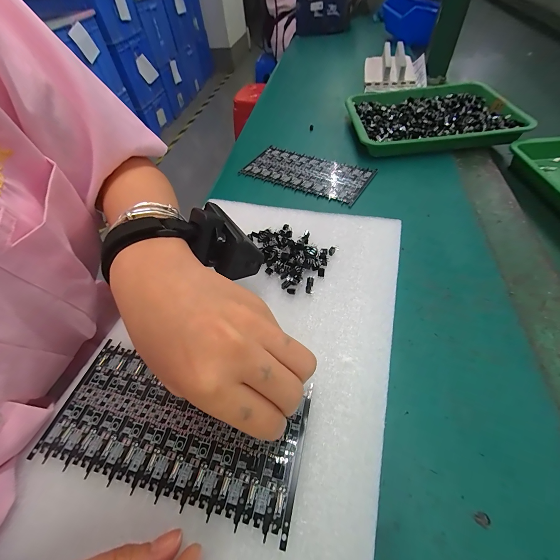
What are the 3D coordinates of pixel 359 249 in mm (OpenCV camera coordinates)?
(74, -29, 256)

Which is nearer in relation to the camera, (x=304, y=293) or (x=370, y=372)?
(x=370, y=372)

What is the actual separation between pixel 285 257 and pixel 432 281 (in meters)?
0.13

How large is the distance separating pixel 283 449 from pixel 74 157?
0.26 m

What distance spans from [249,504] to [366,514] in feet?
0.20

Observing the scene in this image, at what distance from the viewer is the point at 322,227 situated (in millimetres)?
280

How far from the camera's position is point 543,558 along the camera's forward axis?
0.13 meters

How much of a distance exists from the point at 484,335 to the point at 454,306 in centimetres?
2.9

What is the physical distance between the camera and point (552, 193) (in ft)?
0.95

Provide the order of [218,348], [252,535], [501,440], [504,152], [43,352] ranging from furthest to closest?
1. [504,152]
2. [43,352]
3. [501,440]
4. [252,535]
5. [218,348]

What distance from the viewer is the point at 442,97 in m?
0.43

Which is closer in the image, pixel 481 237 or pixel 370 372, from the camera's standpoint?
pixel 370 372

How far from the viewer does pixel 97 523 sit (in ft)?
0.50

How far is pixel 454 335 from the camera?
209 mm

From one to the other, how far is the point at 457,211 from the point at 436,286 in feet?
0.35

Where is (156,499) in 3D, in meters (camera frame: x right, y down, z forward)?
(-0.069, 0.122, 0.153)

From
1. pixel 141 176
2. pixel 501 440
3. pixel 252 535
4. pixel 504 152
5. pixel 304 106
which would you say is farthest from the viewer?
pixel 304 106

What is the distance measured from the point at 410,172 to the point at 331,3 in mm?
751

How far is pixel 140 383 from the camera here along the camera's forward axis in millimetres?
195

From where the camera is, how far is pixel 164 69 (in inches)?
85.97

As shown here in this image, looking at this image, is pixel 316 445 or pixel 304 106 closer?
pixel 316 445

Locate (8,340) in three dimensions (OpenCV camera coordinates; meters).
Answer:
(-0.160, 0.036, 0.162)

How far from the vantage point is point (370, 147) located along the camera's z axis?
14.19 inches
